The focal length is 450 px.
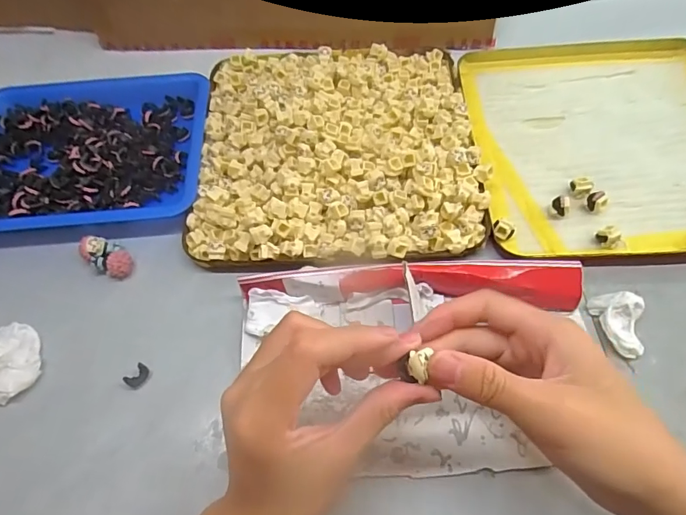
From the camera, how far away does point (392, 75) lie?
1.430 ft

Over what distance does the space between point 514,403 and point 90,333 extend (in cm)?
29.0

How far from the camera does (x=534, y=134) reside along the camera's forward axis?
402mm

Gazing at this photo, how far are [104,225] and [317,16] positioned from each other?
1.021 ft

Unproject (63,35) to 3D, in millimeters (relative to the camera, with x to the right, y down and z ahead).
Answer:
(-325, -257, 524)

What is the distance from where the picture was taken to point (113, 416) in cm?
29.6

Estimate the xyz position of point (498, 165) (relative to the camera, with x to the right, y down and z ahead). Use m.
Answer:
(0.135, -0.080, 0.392)

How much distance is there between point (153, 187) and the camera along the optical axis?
38.7cm

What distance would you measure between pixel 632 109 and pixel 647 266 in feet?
0.519

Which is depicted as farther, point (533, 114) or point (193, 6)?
point (193, 6)

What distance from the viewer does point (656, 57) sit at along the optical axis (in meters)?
0.437

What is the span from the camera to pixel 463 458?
0.275 meters

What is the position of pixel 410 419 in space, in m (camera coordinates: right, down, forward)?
(0.043, 0.103, 0.288)

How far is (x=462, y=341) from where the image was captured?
0.767ft

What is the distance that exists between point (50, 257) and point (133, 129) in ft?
0.446

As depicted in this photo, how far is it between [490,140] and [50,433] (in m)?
0.407

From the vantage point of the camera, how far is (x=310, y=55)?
44.0 centimetres

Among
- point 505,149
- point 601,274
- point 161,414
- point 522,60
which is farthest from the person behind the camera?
point 522,60

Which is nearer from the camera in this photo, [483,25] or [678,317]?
[678,317]

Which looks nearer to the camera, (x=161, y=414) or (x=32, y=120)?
(x=161, y=414)

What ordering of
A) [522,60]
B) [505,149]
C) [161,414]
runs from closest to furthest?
[161,414] → [505,149] → [522,60]

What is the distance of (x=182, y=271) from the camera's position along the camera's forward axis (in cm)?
35.2

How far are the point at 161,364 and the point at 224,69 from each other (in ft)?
0.948
